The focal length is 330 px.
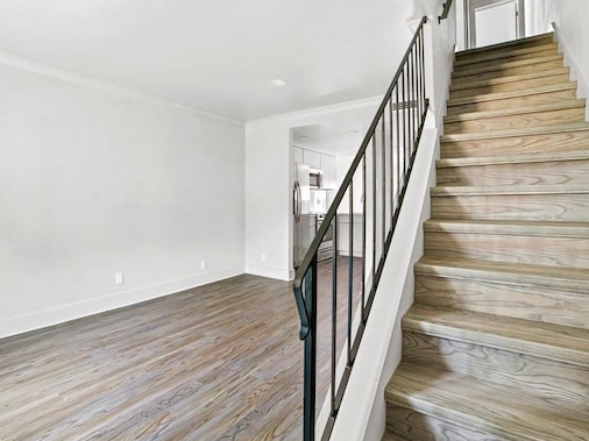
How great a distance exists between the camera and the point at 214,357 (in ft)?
8.32

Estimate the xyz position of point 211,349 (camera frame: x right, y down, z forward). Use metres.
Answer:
(-0.67, 1.02, 2.68)

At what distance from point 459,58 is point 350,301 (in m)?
3.15

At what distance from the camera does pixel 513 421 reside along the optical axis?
3.38 feet

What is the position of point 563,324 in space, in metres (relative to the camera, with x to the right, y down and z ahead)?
(1.02, 0.39, 1.27)

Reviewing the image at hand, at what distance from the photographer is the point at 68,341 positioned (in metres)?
2.85

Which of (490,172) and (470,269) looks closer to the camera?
(470,269)

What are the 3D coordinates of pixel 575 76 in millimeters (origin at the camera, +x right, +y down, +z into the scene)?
(1940, -1002, 2193)

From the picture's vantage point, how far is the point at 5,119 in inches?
110

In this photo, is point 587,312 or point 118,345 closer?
point 587,312

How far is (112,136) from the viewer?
3558 millimetres

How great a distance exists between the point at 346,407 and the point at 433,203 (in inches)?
47.4

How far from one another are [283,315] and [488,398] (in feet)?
8.06

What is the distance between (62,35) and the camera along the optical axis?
243 cm

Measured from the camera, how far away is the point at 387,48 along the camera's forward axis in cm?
271

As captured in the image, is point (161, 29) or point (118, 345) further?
point (118, 345)

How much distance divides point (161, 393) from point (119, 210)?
229 cm

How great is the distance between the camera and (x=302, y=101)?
4.20 meters

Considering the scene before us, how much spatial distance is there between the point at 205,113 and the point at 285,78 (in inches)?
65.8

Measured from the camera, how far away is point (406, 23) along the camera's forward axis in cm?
232

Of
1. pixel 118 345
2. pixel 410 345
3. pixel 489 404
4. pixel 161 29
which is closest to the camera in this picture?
pixel 489 404

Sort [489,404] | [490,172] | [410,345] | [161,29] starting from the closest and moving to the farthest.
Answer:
[489,404], [410,345], [490,172], [161,29]

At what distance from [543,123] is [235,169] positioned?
4.00 m
